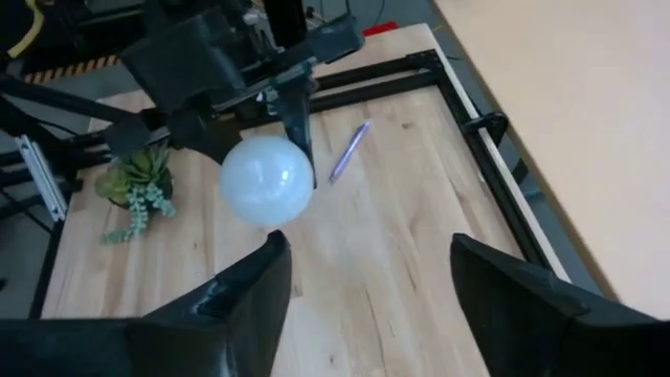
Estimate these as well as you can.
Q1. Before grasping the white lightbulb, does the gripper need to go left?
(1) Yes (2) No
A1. (1) Yes

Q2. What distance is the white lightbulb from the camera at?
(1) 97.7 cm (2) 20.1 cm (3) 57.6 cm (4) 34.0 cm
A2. (2) 20.1 cm

